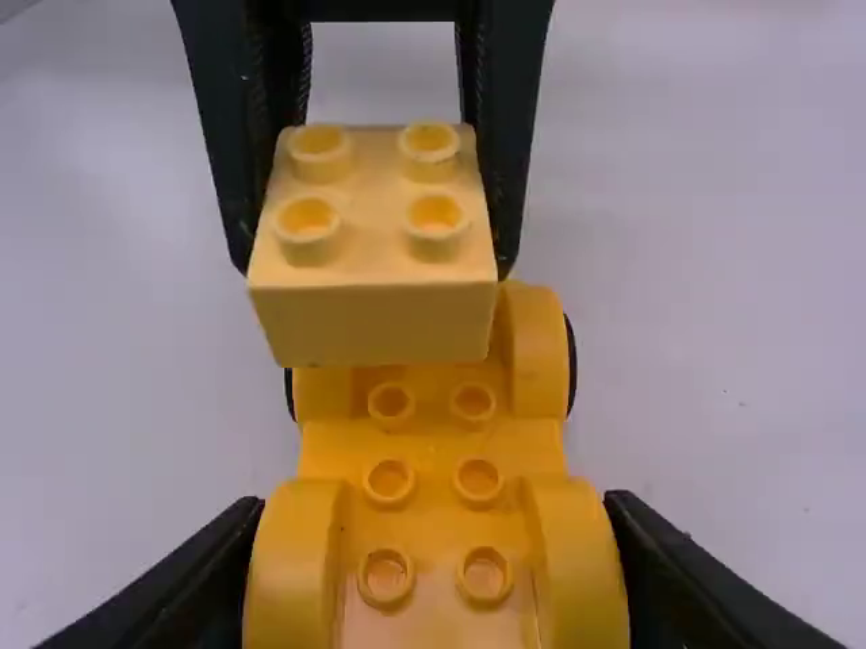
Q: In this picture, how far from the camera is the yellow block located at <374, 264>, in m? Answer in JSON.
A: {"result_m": 0.072}
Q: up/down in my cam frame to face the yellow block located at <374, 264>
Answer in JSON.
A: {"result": "up"}
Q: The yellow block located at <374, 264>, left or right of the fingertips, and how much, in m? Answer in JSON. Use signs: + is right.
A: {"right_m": -0.009}
